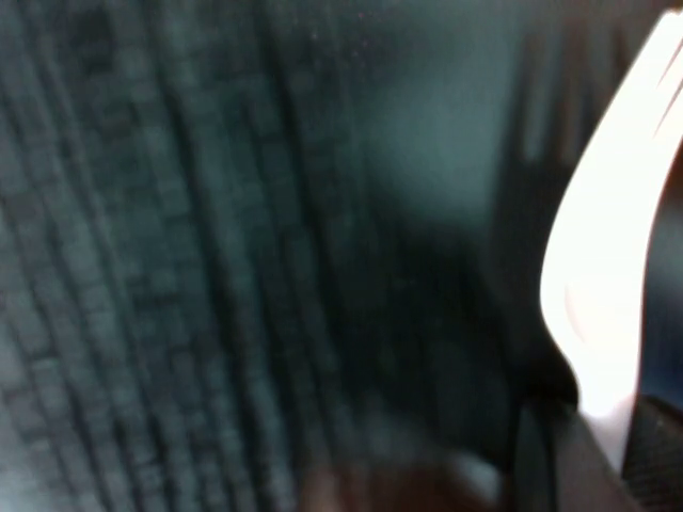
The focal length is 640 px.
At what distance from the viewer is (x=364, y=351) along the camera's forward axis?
0.330 ft

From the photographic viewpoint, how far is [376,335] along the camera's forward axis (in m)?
0.100

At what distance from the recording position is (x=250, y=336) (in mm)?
95

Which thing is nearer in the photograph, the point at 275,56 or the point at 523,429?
the point at 275,56

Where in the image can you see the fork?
(603, 277)

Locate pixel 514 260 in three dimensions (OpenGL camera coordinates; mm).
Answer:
(29, 0, -102)

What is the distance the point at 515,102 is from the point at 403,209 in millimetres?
22

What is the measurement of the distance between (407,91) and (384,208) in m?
0.017

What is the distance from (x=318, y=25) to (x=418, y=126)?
0.019 metres

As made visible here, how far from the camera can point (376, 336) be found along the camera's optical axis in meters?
0.100

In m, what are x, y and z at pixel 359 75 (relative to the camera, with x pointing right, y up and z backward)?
(0.004, 0.025, -0.085)

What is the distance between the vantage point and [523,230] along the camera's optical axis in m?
0.100

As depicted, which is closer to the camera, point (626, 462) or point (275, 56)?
point (275, 56)

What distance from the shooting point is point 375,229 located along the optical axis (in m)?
0.094

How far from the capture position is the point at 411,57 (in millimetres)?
86

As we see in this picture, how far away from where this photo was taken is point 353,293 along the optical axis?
0.097 m

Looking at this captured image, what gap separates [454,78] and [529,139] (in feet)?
0.051
